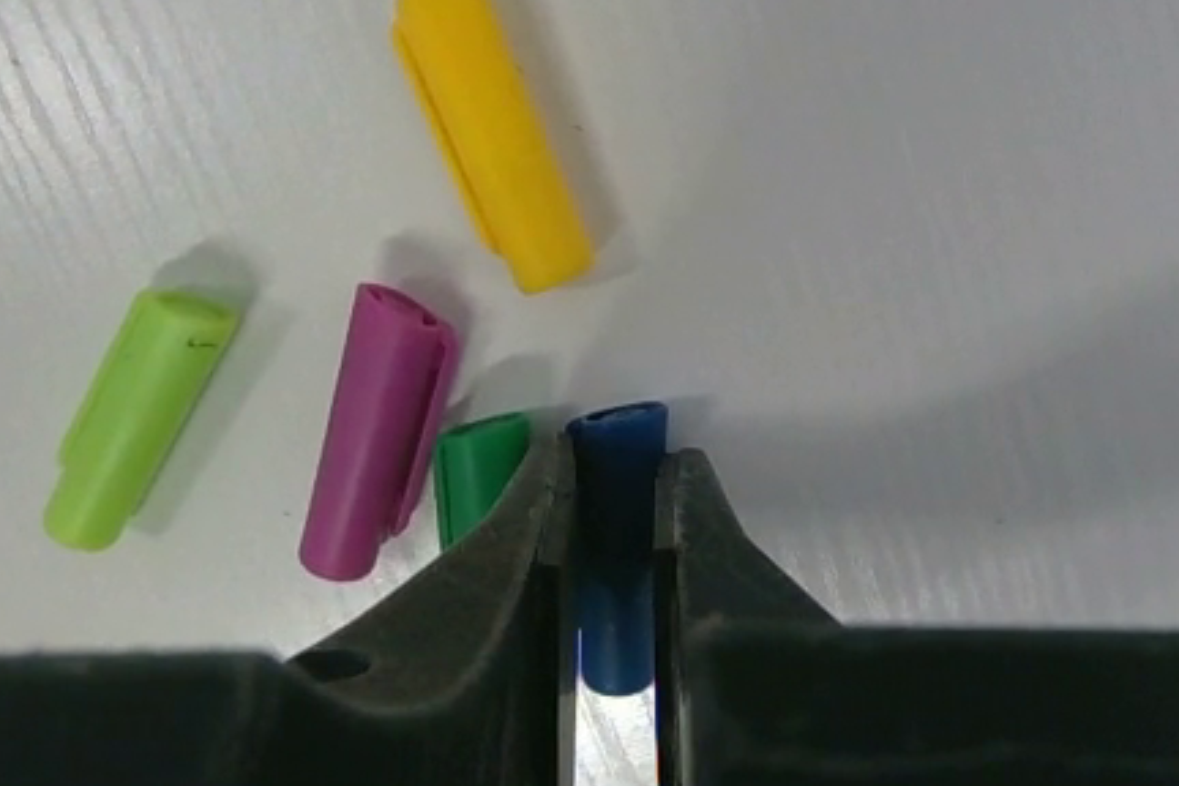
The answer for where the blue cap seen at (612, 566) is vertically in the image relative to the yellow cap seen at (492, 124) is down.
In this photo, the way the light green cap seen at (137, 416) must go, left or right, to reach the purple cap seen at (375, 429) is right.
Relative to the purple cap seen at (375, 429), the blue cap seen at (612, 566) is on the right in the image.
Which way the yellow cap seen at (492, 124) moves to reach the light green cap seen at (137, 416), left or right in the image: left.
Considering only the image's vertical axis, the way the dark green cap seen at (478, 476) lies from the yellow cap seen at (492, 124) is down.
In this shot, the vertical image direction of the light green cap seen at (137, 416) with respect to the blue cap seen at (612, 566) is up.
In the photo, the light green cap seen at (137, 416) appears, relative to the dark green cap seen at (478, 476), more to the left.
